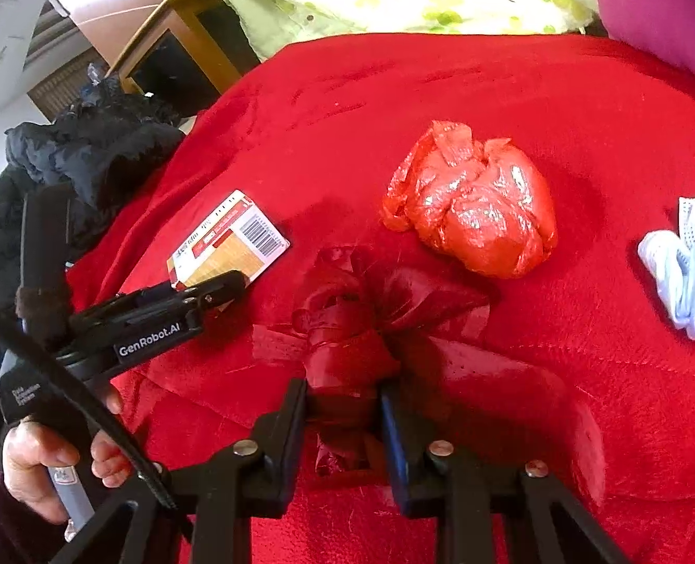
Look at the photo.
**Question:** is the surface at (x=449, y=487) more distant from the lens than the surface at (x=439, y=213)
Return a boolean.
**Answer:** false

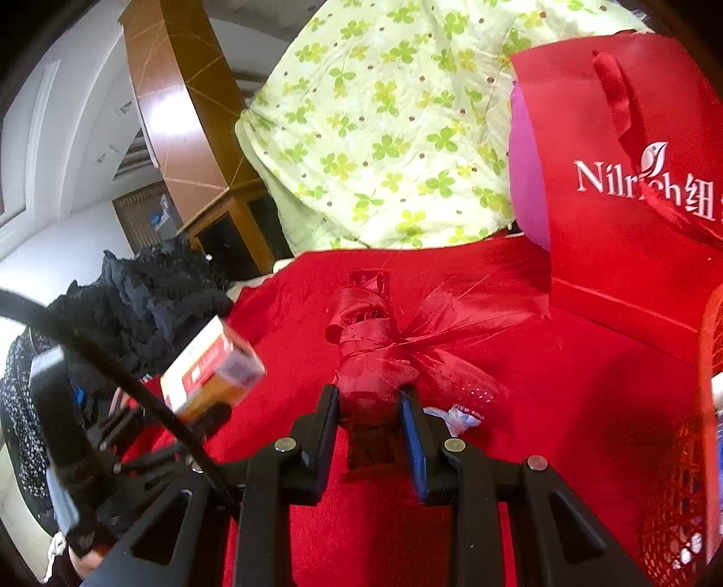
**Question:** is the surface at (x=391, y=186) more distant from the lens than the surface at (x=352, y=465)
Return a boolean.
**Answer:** true

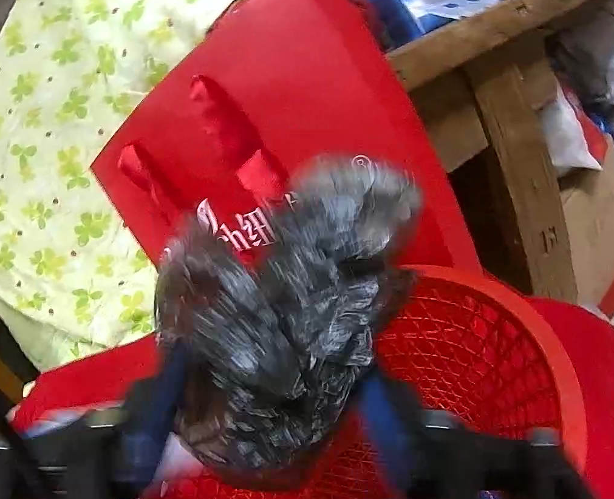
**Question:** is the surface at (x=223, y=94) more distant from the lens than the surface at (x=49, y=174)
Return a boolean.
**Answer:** false

